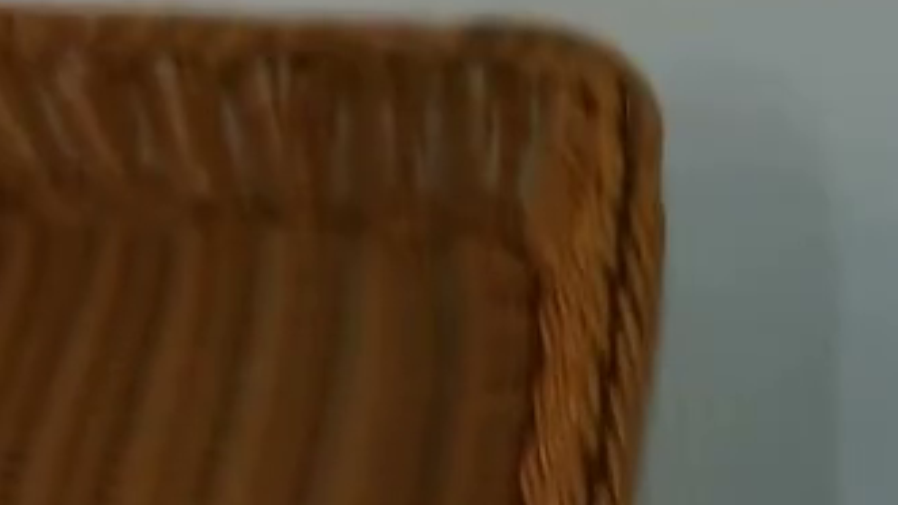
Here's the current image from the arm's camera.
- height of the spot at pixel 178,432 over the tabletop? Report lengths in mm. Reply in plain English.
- Its height is 15mm.
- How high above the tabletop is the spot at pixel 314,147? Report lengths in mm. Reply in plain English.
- It's 34mm up.
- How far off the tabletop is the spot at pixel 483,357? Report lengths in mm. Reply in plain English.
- It's 15mm up.
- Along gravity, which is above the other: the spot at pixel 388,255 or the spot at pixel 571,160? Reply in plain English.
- The spot at pixel 571,160 is higher.
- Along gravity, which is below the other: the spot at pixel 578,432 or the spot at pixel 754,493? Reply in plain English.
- The spot at pixel 754,493 is lower.
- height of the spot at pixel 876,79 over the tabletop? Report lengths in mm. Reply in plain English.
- Its height is 0mm.
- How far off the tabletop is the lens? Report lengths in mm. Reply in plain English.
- It's 382mm up.
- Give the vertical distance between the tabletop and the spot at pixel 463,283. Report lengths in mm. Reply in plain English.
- Its height is 15mm.
